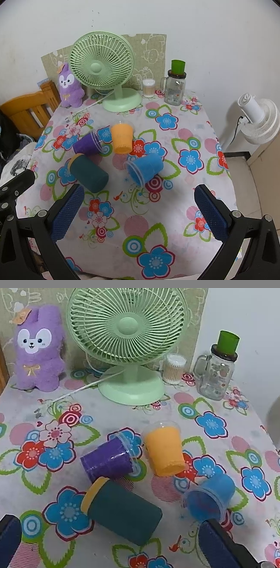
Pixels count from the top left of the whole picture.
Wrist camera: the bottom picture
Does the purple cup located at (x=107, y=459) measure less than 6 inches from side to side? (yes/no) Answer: Yes
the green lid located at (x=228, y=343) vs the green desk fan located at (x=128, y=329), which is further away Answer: The green lid
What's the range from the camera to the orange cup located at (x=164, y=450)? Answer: 14.5 inches
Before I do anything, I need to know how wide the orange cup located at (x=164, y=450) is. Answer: 2.4 inches
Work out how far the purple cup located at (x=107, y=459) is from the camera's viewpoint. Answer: 13.8 inches
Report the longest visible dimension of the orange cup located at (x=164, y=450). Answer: 3.5 inches
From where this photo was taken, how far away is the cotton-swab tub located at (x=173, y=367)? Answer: 21.5 inches
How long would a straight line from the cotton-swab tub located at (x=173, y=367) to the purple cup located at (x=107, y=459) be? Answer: 14.1 inches
